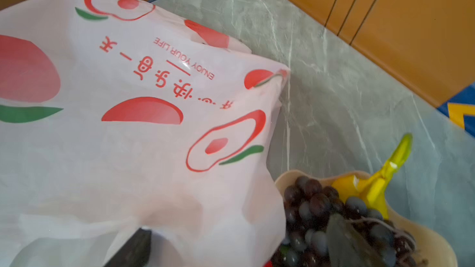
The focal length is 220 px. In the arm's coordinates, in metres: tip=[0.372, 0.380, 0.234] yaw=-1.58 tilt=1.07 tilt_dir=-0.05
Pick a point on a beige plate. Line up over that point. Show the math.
Beige plate: at (442, 250)
Where the gripper would land: (236, 252)
Gap right in the image ≈ 0.216 m
Gap up in the image ≈ 0.001 m
Image right, in the arm's axes = (cos(yaw), sin(yaw)) = (cos(-1.58), sin(-1.58)) = (-0.009, -1.000)
Image up, in the arm's axes = (-sin(yaw), cos(yaw)) = (1.000, -0.009)
Move = gap right · image right + gap up · image up = 0.216 · (-0.009, -1.000) + 0.001 · (1.000, -0.009) = (-0.001, -0.216) m
New position = tip + move = (0.372, 0.380) + (-0.001, -0.216) = (0.371, 0.164) m
Distance to move = √((-0.001)² + (-0.216)²) = 0.216 m
Lined up already (within 0.02 m)? 0.216 ≥ 0.02, so no
